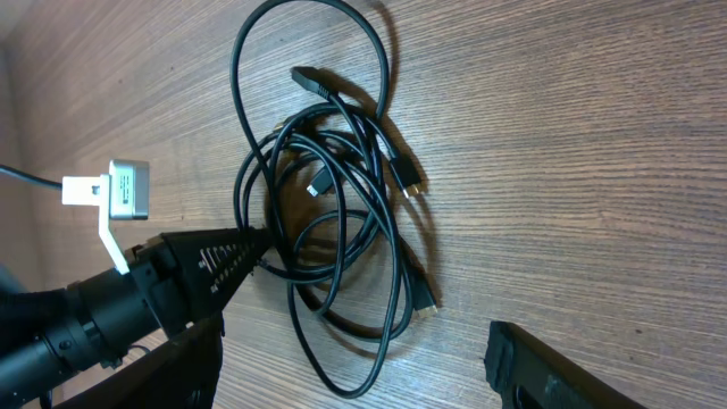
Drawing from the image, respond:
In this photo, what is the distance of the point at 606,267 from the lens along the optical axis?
0.615 feet

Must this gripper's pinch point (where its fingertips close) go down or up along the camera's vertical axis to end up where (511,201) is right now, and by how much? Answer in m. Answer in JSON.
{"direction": "up", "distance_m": 0.036}

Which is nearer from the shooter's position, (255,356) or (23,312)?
(23,312)

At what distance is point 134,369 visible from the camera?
0.215 ft

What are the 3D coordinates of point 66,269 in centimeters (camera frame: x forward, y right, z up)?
(69.4, -55.9, -12.6)

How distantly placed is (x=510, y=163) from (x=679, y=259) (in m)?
0.09

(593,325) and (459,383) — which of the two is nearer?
(593,325)

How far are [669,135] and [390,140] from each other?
0.478 ft

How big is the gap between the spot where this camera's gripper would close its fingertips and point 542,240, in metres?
0.15

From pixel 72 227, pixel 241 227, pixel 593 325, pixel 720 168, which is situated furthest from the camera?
pixel 72 227

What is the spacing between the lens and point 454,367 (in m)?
0.24

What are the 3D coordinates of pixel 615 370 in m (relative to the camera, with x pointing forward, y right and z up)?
(0.191, 0.134, -0.088)

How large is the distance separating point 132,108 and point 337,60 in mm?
335

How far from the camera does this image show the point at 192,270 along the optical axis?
25.7cm

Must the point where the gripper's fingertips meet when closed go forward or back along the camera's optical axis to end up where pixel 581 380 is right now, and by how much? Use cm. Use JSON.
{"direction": "back", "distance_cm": 3.1}

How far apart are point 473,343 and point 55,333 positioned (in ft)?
0.86

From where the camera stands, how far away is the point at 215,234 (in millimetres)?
280

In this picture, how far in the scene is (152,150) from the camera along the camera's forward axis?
1.460 ft

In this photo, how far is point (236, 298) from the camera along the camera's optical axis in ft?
1.25

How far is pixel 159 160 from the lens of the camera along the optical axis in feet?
1.43

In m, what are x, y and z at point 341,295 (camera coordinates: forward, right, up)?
(0.295, -0.015, -0.074)

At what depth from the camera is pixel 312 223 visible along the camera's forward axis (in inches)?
11.63

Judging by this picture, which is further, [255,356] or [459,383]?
[255,356]

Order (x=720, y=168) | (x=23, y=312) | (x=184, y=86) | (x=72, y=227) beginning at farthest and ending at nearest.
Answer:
1. (x=72, y=227)
2. (x=184, y=86)
3. (x=23, y=312)
4. (x=720, y=168)

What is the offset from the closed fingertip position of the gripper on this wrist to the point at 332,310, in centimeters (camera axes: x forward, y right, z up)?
(20.8, -2.2, -5.3)

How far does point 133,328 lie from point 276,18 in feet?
0.84

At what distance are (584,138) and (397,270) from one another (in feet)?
0.43
